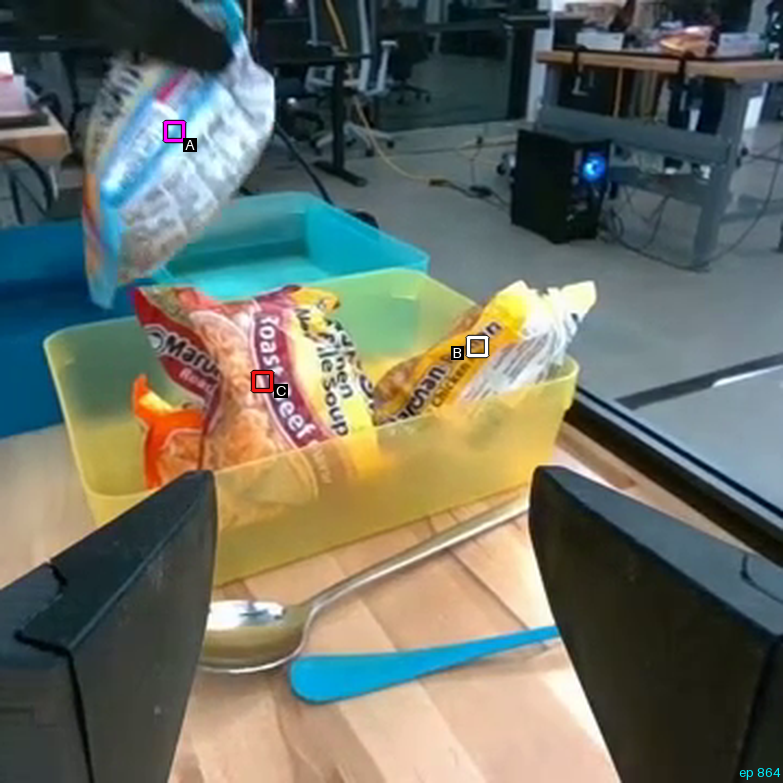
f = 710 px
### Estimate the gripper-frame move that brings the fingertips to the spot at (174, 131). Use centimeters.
7.5 centimetres left, 5.2 centimetres up, 23.1 centimetres forward

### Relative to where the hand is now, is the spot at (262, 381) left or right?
left

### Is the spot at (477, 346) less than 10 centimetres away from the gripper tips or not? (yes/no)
no

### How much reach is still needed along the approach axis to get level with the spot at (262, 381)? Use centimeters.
about 19.0 centimetres

